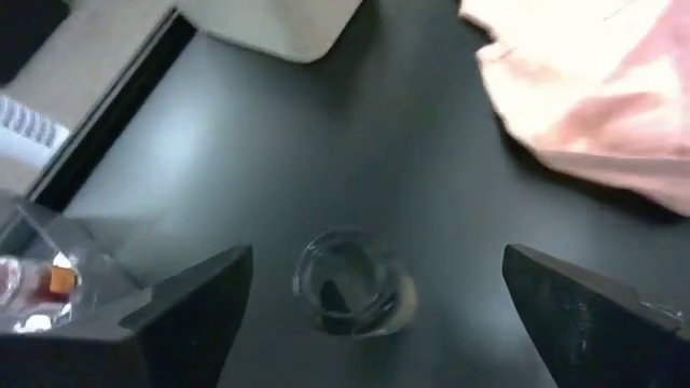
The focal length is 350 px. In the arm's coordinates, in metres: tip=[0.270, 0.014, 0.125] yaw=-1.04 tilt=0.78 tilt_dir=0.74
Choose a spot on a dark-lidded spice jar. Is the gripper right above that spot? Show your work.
Dark-lidded spice jar: at (355, 282)
Where the gripper would land: (389, 276)
Offset right in the picture ~ -0.013 m
Offset up in the picture ~ -0.002 m
Picture right, in the arm's axes = (cos(yaw), sin(yaw)) = (cos(-1.04), sin(-1.04)) = (0.506, -0.862)
Picture up, in the arm's axes = (-sin(yaw), cos(yaw)) = (0.862, 0.506)
Move = offset right * picture right + offset up * picture up = -0.013 * (0.506, -0.862) + (-0.002) * (0.862, 0.506) = (-0.008, 0.010) m
New position = tip + move = (0.270, 0.014) + (-0.008, 0.010) = (0.262, 0.024) m
Distance to move = sqrt((-0.008)**2 + 0.010**2) = 0.013 m
Lined up (within 0.02 m)? 0.013 < 0.02, so yes
